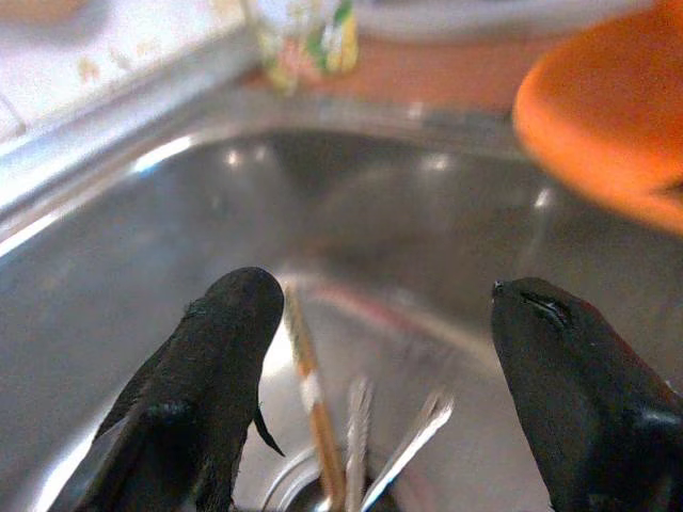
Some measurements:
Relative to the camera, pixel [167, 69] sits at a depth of 354 millimetres.
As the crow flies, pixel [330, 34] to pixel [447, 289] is 203 millimetres.
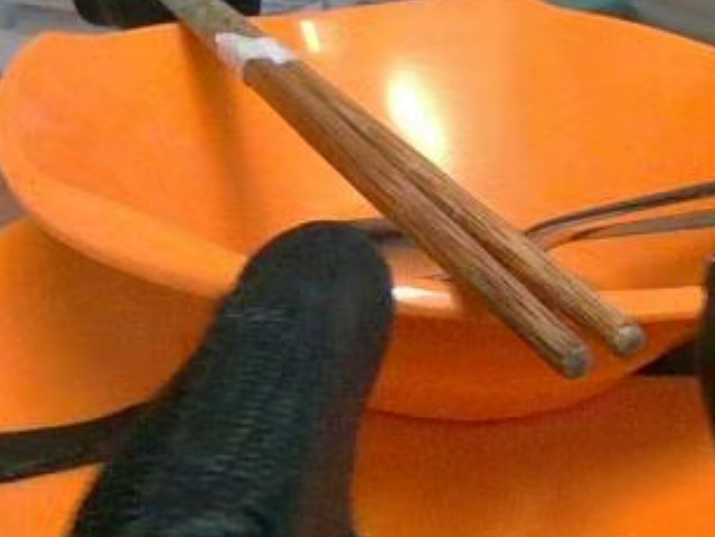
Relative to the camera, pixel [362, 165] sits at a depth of 152 millimetres.
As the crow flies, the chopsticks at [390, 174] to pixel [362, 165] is 7 millimetres.
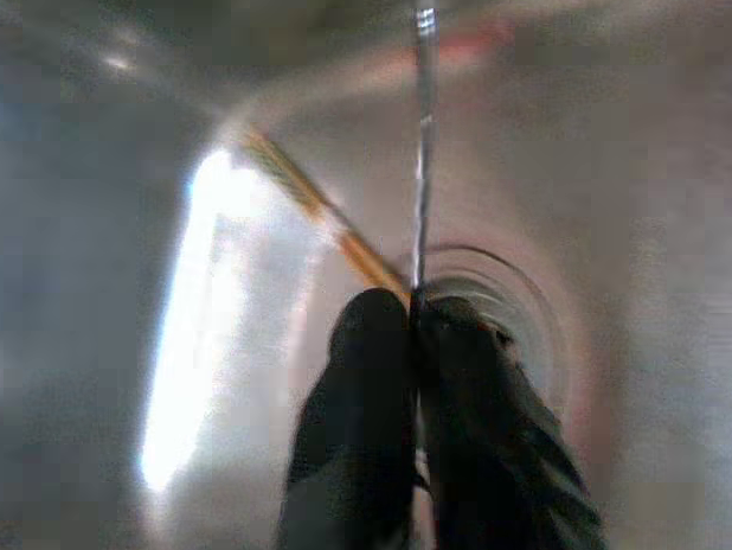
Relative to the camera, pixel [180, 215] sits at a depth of 293 millimetres.
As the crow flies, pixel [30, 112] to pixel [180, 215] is 89 millimetres.
